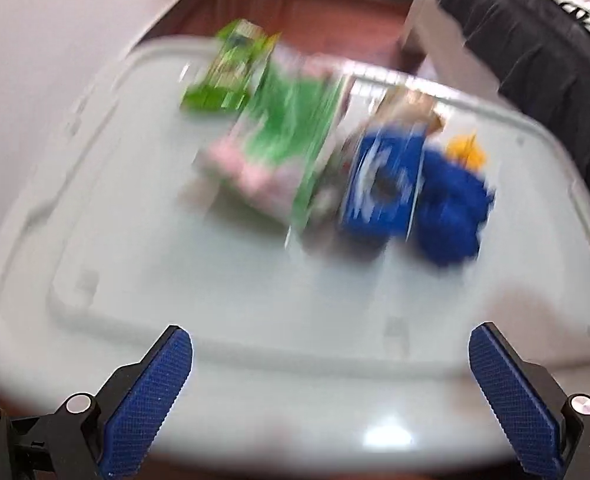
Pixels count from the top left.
Query: Compute the depth of the point at column 249, row 288 in camera coordinates. (Unit: millimeters) Roughly is fine.
Result: The camera is 247 millimetres from the point at column 249, row 288.
Query: depth from camera for the point at column 277, row 17
(Unit: millimeters) Roughly is fine.
Result: Estimated at 1328 millimetres.
Query: What's the extra depth of the point at column 206, row 232 beyond the point at column 324, row 408 (millimeters)? Roughly is fine.
Result: Looks like 62 millimetres.
Query: Estimate depth: the point at column 542, row 239. (Unit: millimeters) Roughly is fine.
Result: 321 millimetres.
Query: The point at column 515, row 176 — depth (millimeters)? Roughly is fine.
Result: Somewhere near 374 millimetres.
